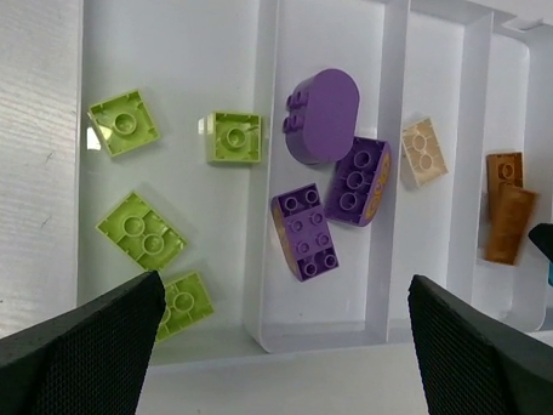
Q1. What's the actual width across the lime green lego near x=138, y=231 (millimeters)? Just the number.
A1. 30

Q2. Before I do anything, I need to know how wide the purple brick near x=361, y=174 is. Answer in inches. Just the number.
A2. 1.5

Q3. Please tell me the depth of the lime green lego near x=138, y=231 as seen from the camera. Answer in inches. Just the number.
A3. 11.4

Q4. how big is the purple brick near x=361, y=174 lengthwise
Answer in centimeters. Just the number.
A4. 6.3

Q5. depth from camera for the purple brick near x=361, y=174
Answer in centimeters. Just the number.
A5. 34.2

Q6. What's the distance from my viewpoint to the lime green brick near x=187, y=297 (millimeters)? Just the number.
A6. 304

